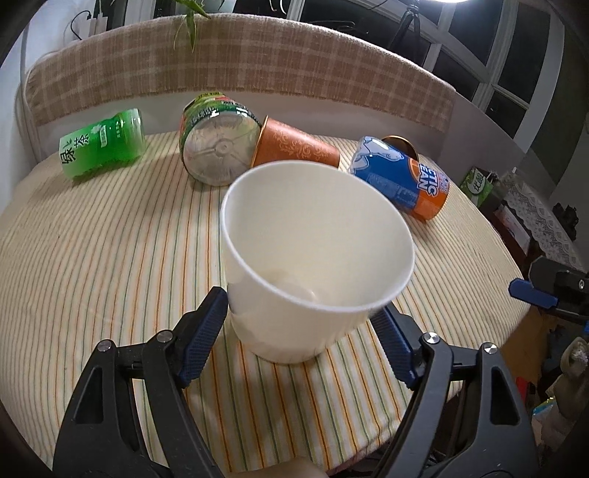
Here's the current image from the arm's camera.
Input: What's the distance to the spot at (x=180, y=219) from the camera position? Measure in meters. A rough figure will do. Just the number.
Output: 0.18
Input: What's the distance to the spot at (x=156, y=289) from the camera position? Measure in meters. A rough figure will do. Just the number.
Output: 0.14
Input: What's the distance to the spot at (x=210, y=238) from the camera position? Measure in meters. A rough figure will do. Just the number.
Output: 0.18
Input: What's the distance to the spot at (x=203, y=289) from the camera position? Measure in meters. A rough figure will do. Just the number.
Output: 0.15
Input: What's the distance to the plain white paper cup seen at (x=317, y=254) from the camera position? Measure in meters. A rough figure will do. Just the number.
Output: 0.14
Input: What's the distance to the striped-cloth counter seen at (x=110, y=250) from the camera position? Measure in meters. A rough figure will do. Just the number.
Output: 0.14
